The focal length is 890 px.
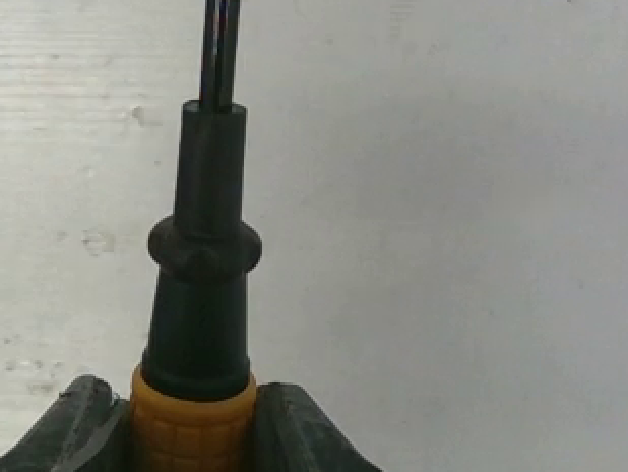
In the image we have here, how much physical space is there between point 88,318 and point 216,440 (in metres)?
0.18

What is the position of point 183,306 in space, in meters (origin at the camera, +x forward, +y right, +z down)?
(0.125, -0.019, 0.010)

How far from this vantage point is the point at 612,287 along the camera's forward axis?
323 millimetres

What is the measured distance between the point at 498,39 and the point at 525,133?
0.03m

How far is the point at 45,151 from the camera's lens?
28.7 centimetres

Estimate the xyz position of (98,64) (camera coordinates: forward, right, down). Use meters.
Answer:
(0.286, -0.071, -0.056)

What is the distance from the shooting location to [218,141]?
4.86 inches

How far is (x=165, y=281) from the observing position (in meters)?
0.13

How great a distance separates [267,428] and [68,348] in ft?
0.64

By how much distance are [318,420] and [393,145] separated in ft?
0.65

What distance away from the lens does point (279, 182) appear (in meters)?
0.30

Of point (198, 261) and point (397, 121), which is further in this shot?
point (397, 121)

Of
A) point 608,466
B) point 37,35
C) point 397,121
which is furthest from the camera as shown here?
point 608,466

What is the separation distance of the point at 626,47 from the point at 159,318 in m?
0.24

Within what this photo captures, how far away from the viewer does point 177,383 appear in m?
0.13

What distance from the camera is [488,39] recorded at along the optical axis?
305 mm

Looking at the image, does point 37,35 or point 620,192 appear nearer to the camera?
point 37,35

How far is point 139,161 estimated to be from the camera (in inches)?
11.50

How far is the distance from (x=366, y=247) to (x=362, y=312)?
2.3 cm

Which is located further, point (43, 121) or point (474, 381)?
point (474, 381)

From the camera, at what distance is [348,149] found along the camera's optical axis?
0.992 feet

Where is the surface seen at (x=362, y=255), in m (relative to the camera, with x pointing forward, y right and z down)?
(0.308, 0.016, 0.007)

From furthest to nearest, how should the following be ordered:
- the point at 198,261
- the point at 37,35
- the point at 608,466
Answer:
the point at 608,466, the point at 37,35, the point at 198,261
